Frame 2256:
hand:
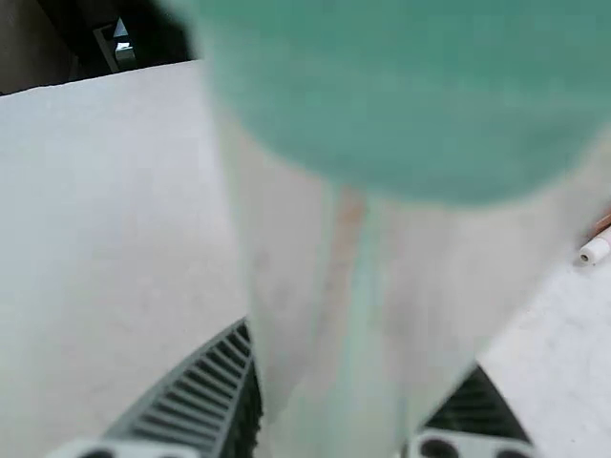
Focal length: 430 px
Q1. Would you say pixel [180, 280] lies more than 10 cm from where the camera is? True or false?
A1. true

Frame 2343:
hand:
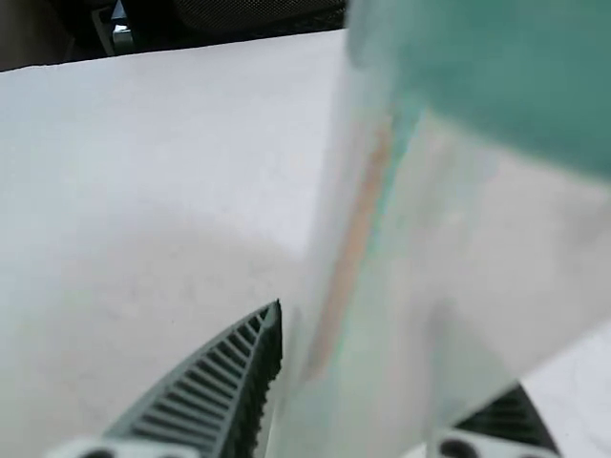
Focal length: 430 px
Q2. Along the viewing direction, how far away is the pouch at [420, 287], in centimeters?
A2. 20.3 cm

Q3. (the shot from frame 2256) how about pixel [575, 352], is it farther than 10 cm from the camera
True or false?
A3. true

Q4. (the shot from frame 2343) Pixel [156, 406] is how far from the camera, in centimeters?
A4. 8.3 cm

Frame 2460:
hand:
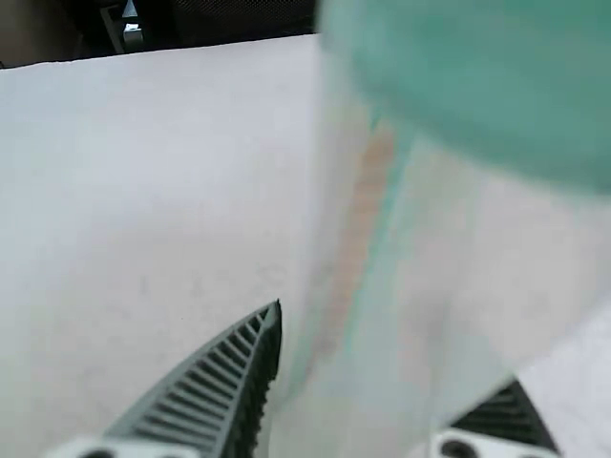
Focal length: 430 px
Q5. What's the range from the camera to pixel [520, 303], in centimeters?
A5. 20.9 cm

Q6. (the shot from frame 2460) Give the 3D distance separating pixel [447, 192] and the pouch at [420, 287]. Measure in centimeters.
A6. 5.8 cm

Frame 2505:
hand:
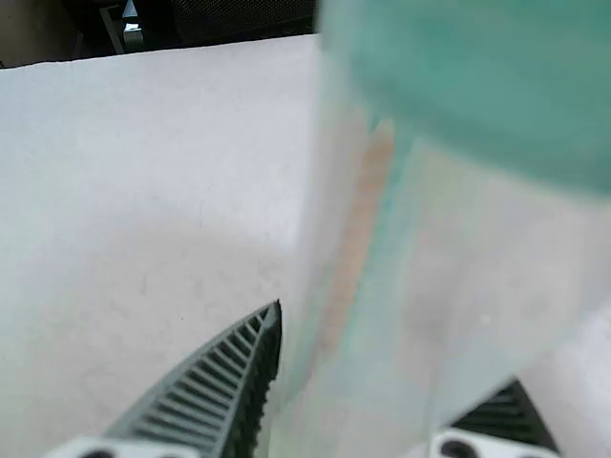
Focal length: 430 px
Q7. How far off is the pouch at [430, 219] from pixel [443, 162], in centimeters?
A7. 3.5 cm

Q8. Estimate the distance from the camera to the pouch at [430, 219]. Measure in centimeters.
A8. 21.2 cm

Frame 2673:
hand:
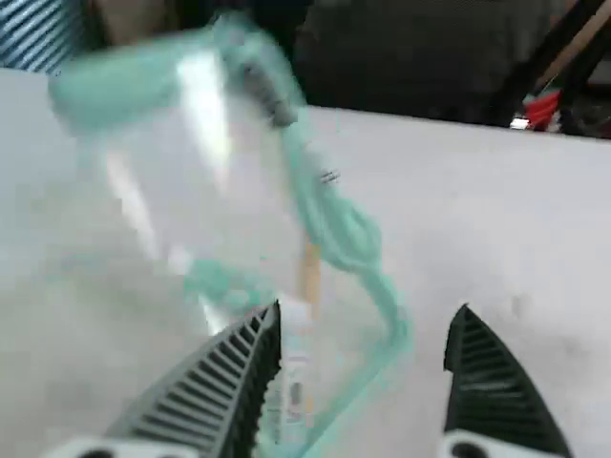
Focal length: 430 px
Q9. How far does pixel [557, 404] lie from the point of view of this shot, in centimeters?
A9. 23.4 cm

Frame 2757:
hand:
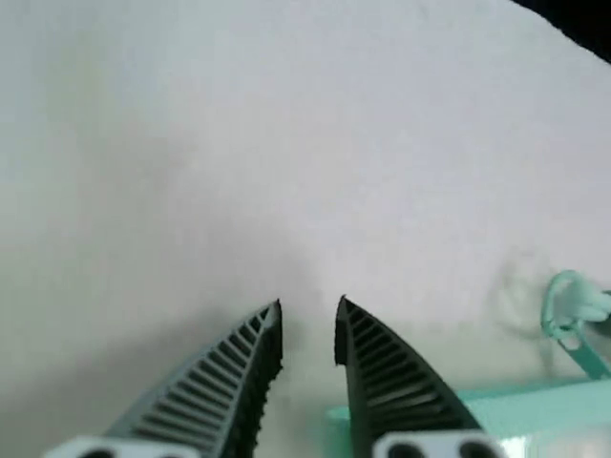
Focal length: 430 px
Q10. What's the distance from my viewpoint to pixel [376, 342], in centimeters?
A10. 10.5 cm

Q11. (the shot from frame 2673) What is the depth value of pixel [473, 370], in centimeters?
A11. 9.5 cm

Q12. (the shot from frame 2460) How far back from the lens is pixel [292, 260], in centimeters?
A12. 21.9 cm

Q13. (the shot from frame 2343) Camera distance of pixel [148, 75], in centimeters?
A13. 29.7 cm

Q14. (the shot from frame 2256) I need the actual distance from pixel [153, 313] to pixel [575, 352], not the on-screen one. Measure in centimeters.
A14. 19.6 cm

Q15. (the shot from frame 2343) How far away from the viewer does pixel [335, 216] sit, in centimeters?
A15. 23.2 cm

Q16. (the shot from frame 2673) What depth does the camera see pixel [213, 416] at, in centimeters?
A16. 8.4 cm

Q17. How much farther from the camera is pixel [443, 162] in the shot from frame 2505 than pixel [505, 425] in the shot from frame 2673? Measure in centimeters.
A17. 14.6 cm

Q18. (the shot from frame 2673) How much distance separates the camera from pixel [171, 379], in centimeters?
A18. 9.2 cm

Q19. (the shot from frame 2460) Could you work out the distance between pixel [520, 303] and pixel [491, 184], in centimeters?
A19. 6.5 cm

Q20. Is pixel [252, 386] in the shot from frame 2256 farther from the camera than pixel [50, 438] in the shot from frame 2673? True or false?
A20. false

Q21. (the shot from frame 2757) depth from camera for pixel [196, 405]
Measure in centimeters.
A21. 8.8 cm

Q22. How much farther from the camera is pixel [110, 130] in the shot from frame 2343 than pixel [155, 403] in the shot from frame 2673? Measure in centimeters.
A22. 18.4 cm

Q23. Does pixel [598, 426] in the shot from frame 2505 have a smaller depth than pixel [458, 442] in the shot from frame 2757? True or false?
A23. false

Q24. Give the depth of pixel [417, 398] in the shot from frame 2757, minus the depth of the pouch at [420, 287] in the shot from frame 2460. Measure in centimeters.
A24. -11.6 cm

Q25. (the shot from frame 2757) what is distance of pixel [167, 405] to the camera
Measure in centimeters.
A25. 8.7 cm

